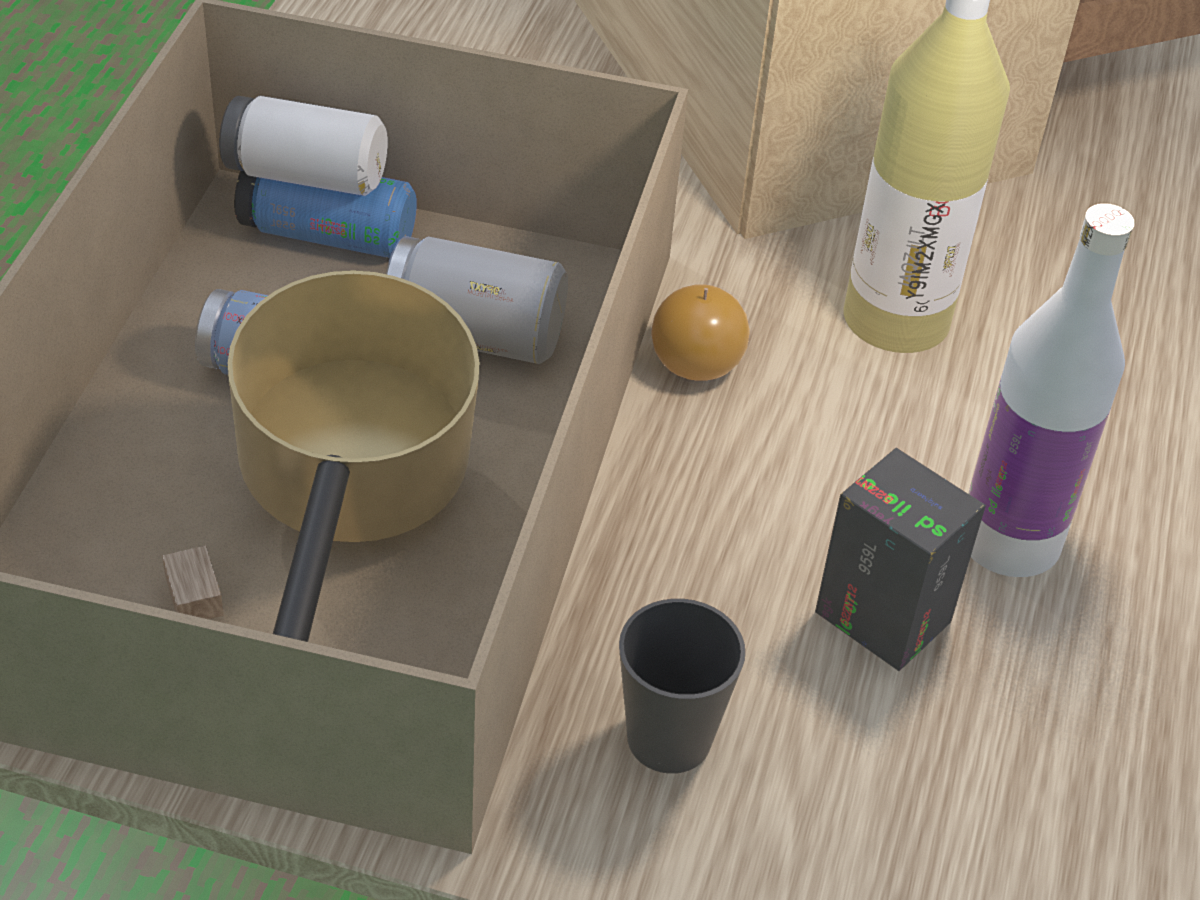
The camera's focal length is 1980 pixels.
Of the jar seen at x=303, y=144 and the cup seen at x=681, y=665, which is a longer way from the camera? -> jar
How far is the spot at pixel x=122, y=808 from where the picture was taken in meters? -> 1.26
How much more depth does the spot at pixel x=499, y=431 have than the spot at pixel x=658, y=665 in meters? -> 0.19
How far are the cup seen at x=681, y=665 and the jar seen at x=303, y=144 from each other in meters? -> 0.53
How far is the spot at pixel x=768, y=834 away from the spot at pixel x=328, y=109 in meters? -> 0.67
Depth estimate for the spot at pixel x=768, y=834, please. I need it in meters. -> 1.26
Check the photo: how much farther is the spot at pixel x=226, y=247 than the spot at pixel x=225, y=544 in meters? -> 0.22
